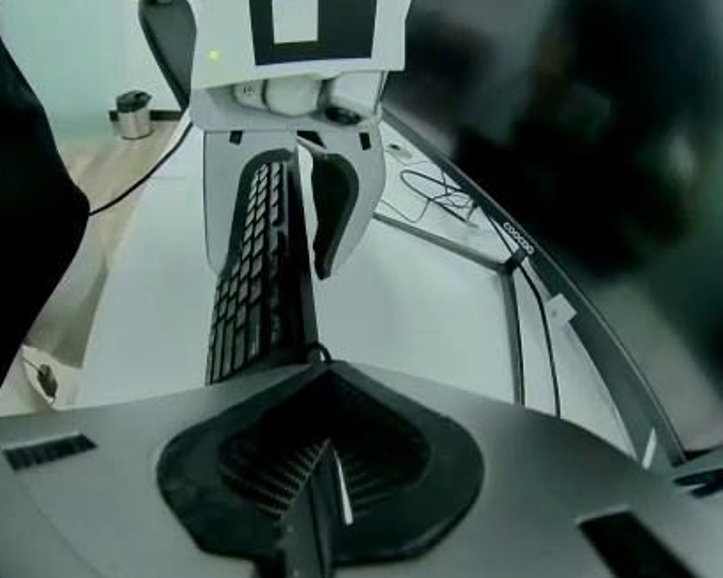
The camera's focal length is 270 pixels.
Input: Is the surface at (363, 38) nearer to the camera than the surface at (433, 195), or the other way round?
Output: the surface at (363, 38)
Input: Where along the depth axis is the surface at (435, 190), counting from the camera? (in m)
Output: about 0.509 metres
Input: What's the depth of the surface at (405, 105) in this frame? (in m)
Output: about 0.339 metres
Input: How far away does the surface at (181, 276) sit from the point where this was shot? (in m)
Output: about 0.234 metres
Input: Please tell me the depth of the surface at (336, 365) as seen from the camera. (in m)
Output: about 0.113 metres
